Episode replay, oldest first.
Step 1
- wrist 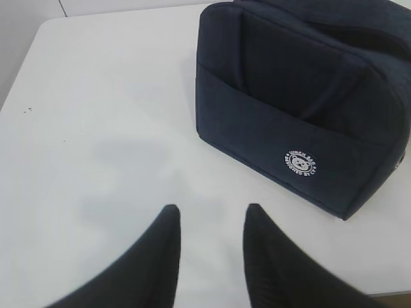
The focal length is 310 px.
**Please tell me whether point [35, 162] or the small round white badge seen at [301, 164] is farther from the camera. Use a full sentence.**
Between point [35, 162] and the small round white badge seen at [301, 164], the greater distance from the camera belongs to point [35, 162].

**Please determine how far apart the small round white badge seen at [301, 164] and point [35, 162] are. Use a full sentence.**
The 3D distance between the small round white badge seen at [301, 164] and point [35, 162] comes to 0.343 m.

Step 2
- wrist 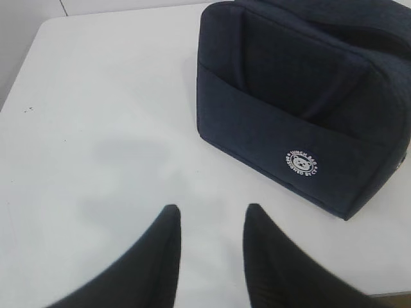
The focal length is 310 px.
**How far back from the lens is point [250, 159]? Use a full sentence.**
From where the picture was taken, point [250, 159] is about 0.387 m away.

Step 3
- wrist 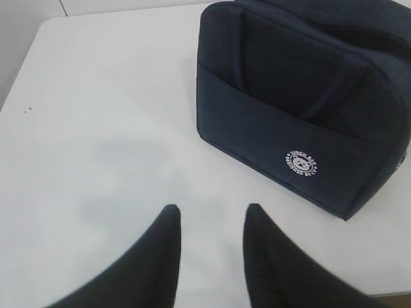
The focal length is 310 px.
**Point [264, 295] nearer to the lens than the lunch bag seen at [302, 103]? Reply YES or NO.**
YES.

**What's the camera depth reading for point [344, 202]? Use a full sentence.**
The range from the camera to point [344, 202] is 0.325 m.

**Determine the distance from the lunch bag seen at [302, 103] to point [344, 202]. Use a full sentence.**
The lunch bag seen at [302, 103] and point [344, 202] sit about 0.119 m from each other.

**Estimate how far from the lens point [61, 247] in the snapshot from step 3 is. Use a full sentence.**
The range from the camera to point [61, 247] in the snapshot from step 3 is 0.353 m.

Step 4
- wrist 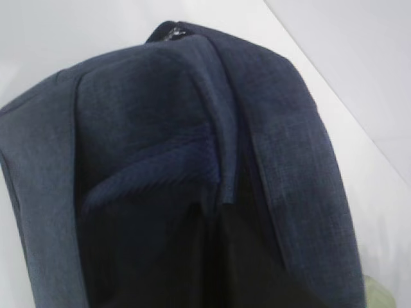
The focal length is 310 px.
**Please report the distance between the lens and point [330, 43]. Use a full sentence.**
Point [330, 43] lies at roughly 0.459 m from the camera.

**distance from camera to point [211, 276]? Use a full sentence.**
From the viewpoint of this photo, point [211, 276] is 0.090 m away.

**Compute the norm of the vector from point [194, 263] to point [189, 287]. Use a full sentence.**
The distance from point [194, 263] to point [189, 287] is 0.010 m.

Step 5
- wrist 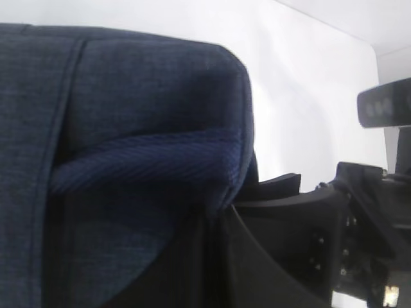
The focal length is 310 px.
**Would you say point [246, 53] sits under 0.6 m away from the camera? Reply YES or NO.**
YES.

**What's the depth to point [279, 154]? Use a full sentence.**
The camera depth at point [279, 154] is 0.488 m.

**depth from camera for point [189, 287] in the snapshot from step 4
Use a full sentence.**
The camera is separated from point [189, 287] in the snapshot from step 4 by 0.068 m.

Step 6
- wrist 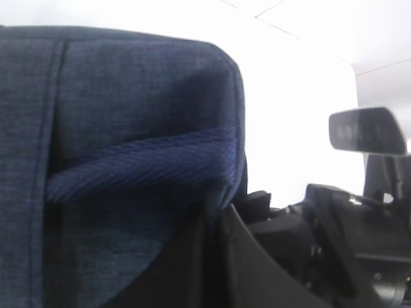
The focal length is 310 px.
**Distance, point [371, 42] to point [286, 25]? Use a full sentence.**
The distance from point [371, 42] to point [286, 25] is 0.206 m.

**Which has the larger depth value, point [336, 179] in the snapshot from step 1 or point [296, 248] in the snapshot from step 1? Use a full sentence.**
Looking at point [336, 179] in the snapshot from step 1 and point [296, 248] in the snapshot from step 1, the one further back is point [336, 179] in the snapshot from step 1.

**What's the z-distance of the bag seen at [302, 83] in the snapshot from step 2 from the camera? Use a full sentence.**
The bag seen at [302, 83] in the snapshot from step 2 is at a depth of 0.270 m.

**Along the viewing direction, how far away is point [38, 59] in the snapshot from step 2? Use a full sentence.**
The camera depth at point [38, 59] in the snapshot from step 2 is 0.571 m.

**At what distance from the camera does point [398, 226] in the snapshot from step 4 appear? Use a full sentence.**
From where the picture was taken, point [398, 226] in the snapshot from step 4 is about 0.645 m away.

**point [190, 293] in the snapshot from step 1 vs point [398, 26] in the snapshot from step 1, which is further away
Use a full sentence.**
Seen from the camera, of point [190, 293] in the snapshot from step 1 and point [398, 26] in the snapshot from step 1 the further one is point [190, 293] in the snapshot from step 1.

